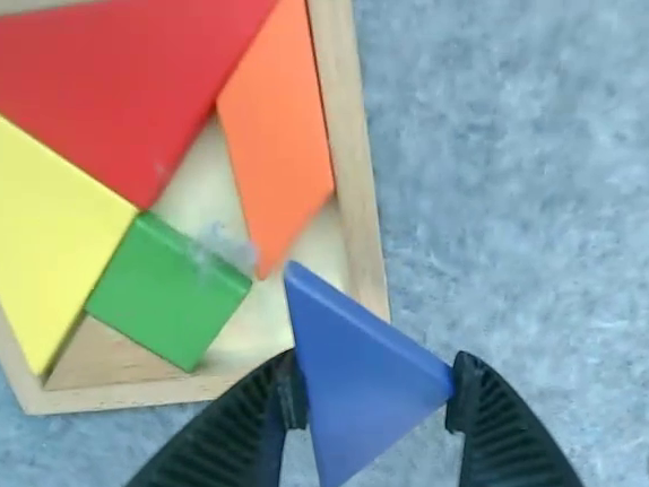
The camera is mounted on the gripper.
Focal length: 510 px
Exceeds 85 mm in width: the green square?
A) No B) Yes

A

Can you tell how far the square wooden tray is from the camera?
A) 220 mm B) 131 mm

B

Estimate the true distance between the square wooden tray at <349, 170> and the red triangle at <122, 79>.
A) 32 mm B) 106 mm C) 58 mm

C

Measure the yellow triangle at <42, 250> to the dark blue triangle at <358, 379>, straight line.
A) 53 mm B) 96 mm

B

